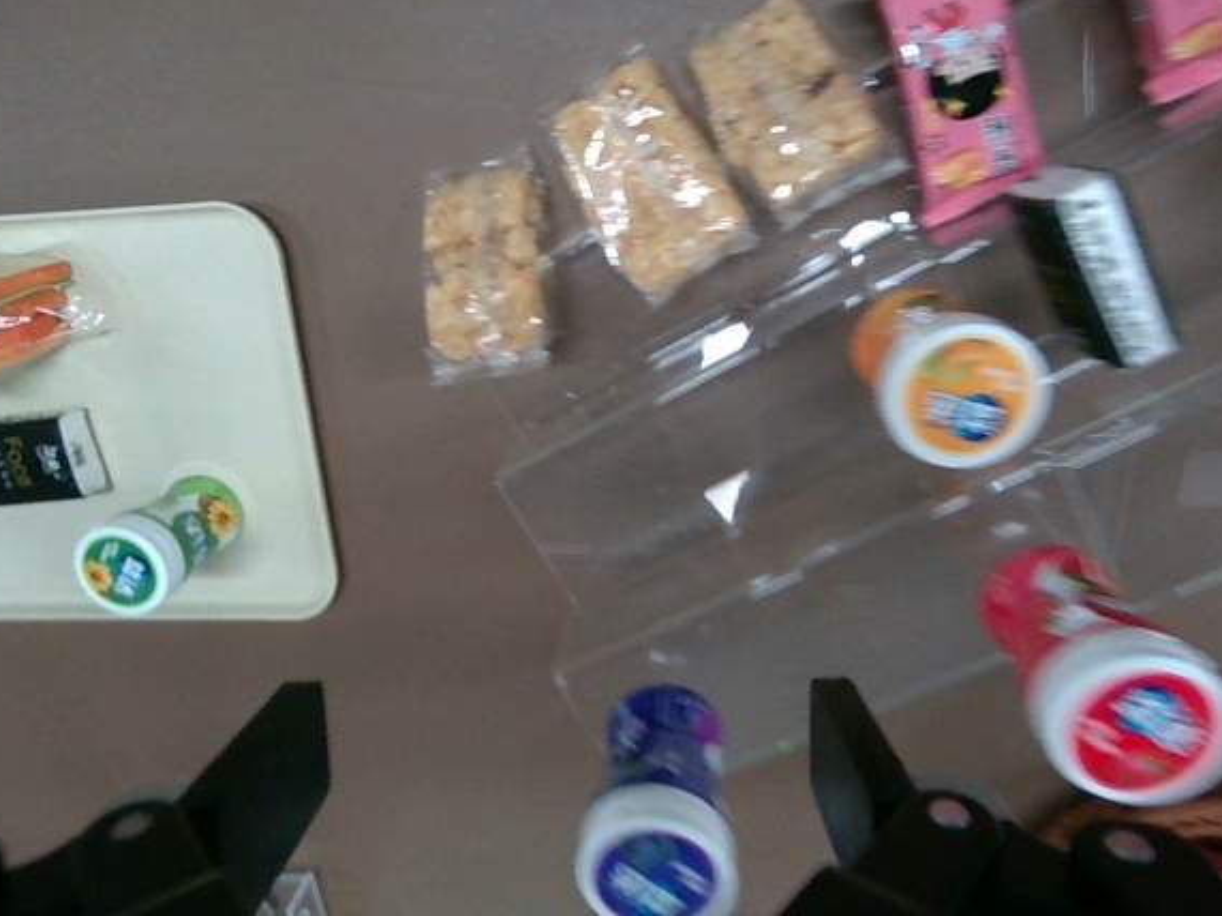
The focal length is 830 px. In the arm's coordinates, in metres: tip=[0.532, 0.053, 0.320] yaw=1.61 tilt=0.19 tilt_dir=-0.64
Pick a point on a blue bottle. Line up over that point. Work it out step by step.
Blue bottle: at (658, 831)
Spot straight below the gripper: (680, 341)
Error right in the image ≈ 0.005 m, ignoring height (the point only appears left of the landing spot because of the viewpoint)
Error up in the image ≈ -0.126 m
Image right, in the arm's axes = (cos(yaw), sin(yaw)) = (cos(1.61), sin(1.61)) = (-0.039, 0.999)
Image up, in the arm's axes = (-sin(yaw), cos(yaw)) = (-0.999, -0.039)
Move = error right · image right + error up · image up = 0.005 · (-0.039, 0.999) + (-0.126) · (-0.999, -0.039) = (0.126, 0.010) m
Target = tip + move = (0.532, 0.053) + (0.126, 0.010) = (0.658, 0.063) m
Length of the move = √(0.126² + 0.010²) = 0.126 m
Lined up to begin with (within 0.02 m)? 0.126 ≥ 0.02, so no
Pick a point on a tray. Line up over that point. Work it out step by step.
Tray: at (170, 317)
Spot straight below the gripper: (680, 341)
Error right in the image ≈ -0.308 m
Error up in the image ≈ 0.015 m
Image right, in the arm's axes = (cos(yaw), sin(yaw)) = (cos(1.61), sin(1.61)) = (-0.039, 0.999)
Image up, in the arm's axes = (-sin(yaw), cos(yaw)) = (-0.999, -0.039)
Move = error right · image right + error up · image up = -0.308 · (-0.039, 0.999) + 0.015 · (-0.999, -0.039) = (-0.003, -0.308) m
Target = tip + move = (0.532, 0.053) + (-0.003, -0.308) = (0.529, -0.255) m
Length of the move = √((-0.003)² + (-0.308)²) = 0.308 m
Lined up to begin with (within 0.02 m)? 0.308 ≥ 0.02, so no
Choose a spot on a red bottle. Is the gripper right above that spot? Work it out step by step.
Red bottle: at (1124, 694)
Spot straight below the gripper: (680, 341)
Error right in the image ≈ 0.150 m
Error up in the image ≈ -0.064 m
Image right, in the arm's axes = (cos(yaw), sin(yaw)) = (cos(1.61), sin(1.61)) = (-0.039, 0.999)
Image up, in the arm's axes = (-sin(yaw), cos(yaw)) = (-0.999, -0.039)
Move = error right · image right + error up · image up = 0.150 · (-0.039, 0.999) + (-0.064) · (-0.999, -0.039) = (0.058, 0.152) m
Target = tip + move = (0.532, 0.053) + (0.058, 0.152) = (0.590, 0.205) m
Length of the move = √(0.058² + 0.152²) = 0.163 m
Lined up (within 0.02 m)? 0.163 ≥ 0.02, so no
